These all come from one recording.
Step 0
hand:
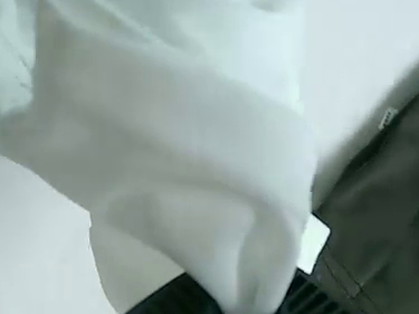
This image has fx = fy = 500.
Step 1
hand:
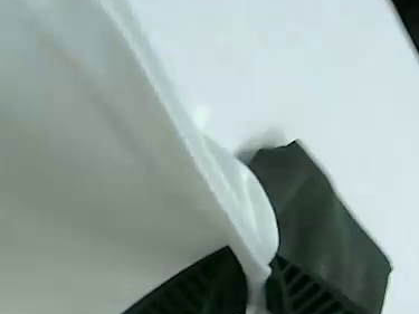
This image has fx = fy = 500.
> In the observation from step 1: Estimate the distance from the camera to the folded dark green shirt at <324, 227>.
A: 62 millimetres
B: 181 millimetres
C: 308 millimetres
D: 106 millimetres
C
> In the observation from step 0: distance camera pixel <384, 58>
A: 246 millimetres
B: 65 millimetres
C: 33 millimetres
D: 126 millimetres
A
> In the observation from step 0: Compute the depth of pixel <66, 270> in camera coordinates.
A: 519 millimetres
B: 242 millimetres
B
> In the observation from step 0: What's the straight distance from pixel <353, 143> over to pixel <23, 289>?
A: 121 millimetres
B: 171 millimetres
B
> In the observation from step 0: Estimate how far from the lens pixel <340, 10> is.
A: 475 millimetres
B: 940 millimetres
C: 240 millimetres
C
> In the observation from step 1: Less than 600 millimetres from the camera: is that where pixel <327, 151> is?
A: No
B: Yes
B
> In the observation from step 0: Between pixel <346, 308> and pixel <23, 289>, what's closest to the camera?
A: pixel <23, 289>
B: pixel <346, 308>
B
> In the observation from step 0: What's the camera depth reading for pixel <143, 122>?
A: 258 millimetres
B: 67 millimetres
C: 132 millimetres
C
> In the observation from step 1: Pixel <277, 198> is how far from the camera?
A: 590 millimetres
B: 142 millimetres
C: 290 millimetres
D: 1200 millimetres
C
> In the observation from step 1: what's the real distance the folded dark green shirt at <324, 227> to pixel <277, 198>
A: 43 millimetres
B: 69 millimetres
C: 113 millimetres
A
